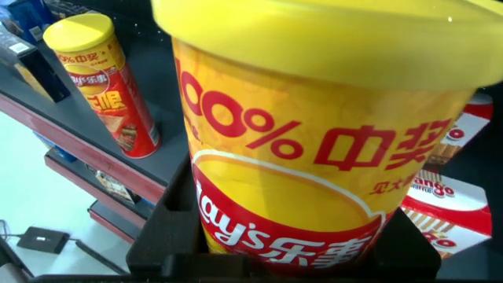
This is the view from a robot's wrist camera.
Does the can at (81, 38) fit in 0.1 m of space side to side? Yes
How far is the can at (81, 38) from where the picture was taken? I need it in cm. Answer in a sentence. From the viewpoint of this photo, the can at (81, 38) is 26.9 cm away.
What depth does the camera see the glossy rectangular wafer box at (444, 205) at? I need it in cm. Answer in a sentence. From where the picture was taken, the glossy rectangular wafer box at (444, 205) is about 21.2 cm away.
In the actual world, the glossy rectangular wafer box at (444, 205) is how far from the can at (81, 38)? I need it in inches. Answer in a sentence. The segment joining the glossy rectangular wafer box at (444, 205) and the can at (81, 38) has a length of 15.0 in.
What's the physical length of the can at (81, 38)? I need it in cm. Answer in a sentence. The true length of the can at (81, 38), not its pixel size, is 22.2 cm.
